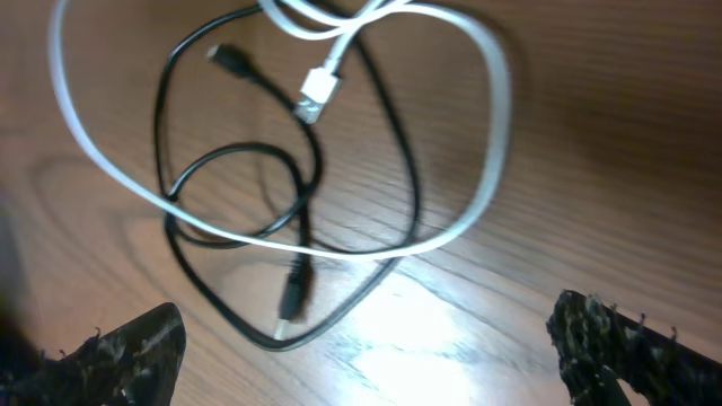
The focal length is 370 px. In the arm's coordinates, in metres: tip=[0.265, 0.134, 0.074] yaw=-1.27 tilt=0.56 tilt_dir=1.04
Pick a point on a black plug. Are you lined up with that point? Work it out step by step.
Black plug: at (227, 55)
Spot straight below the gripper: (428, 271)
Error right in the picture ≈ -0.113 m
Error up in the picture ≈ 0.114 m
Picture right, in the arm's axes = (cos(yaw), sin(yaw)) = (cos(-1.27), sin(-1.27)) = (0.296, -0.955)
Picture up, in the arm's axes = (-sin(yaw), cos(yaw)) = (0.955, 0.296)
Move = error right × picture right + error up × picture up = -0.113 × (0.296, -0.955) + 0.114 × (0.955, 0.296) = (0.075, 0.142) m
New position = tip + move = (0.265, 0.134) + (0.075, 0.142) = (0.340, 0.276) m
Length of the move = √(0.075² + 0.142²) = 0.161 m
Lined up (within 0.02 m)? 0.161 ≥ 0.02, so no
